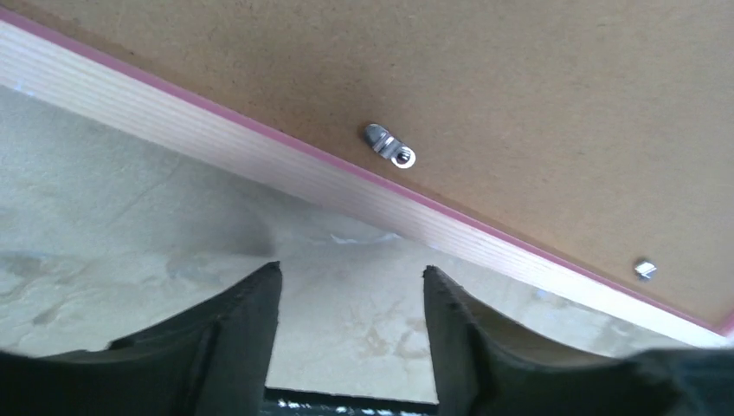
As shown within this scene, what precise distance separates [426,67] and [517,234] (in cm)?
9.1

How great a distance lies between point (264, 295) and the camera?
0.399 ft

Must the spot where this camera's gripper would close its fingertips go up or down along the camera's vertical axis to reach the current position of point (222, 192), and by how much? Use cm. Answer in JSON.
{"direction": "up", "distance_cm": 3.1}

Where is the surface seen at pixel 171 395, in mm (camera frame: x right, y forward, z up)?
(-35, 65, -32)

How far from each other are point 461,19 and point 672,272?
8.28 inches

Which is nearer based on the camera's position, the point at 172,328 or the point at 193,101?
the point at 172,328

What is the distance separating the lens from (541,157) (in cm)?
14.9

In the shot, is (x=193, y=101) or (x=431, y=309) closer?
(x=193, y=101)

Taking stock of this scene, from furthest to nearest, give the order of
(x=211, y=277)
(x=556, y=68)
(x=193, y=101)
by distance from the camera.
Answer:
(x=211, y=277)
(x=556, y=68)
(x=193, y=101)

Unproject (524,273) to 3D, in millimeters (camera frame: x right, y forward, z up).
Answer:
(76, 186, -31)

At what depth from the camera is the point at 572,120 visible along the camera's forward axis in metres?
0.142

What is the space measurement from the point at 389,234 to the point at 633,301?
0.168 metres

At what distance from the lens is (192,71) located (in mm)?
104

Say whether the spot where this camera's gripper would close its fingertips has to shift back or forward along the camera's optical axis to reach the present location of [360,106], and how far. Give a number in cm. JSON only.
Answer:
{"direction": "back", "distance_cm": 2.8}

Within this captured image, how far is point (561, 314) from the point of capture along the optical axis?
0.231 m

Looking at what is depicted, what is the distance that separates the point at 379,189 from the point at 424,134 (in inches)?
1.01

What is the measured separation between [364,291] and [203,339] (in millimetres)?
108

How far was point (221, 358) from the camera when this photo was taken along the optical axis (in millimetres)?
86

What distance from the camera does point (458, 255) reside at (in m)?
0.168

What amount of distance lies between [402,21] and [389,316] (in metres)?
0.140

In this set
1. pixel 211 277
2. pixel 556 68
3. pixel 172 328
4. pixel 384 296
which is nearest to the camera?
pixel 172 328

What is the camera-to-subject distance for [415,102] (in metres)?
0.124

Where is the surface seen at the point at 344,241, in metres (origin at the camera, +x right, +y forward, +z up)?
(-0.012, 0.162, -0.013)

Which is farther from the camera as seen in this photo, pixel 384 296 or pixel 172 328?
pixel 384 296

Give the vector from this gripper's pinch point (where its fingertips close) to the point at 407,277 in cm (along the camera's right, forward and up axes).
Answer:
(2.5, 3.4, -0.8)

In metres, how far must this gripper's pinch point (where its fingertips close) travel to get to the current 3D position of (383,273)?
0.032

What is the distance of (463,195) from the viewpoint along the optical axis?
15.0cm
